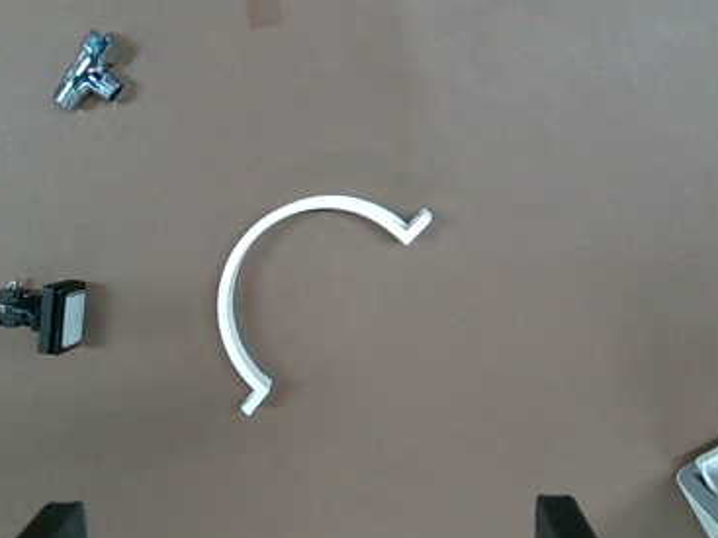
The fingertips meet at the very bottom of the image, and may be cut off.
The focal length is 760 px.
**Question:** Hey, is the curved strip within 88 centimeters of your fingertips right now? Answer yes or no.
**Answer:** yes

